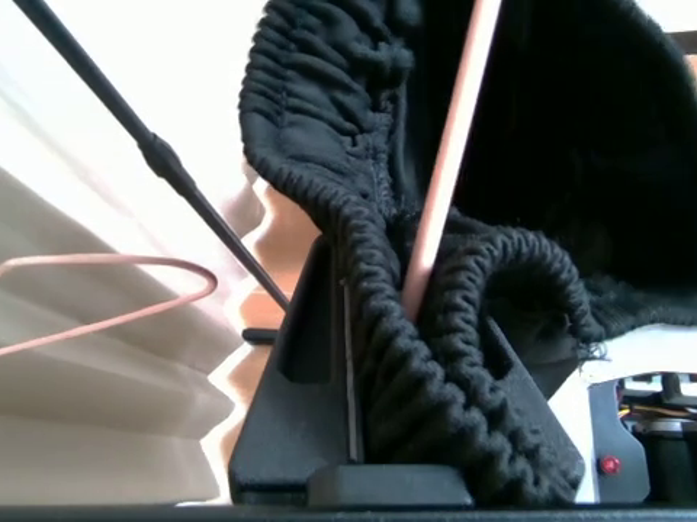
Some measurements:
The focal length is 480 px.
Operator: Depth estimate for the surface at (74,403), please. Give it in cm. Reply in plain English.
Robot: In this image, the depth of the surface at (74,403) is roughly 70.3 cm.
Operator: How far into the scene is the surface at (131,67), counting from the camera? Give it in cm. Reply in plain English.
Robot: Along the camera's viewing axis, the surface at (131,67) is 76.8 cm out.
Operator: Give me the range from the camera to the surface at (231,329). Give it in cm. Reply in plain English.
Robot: The surface at (231,329) is at a depth of 123.6 cm.
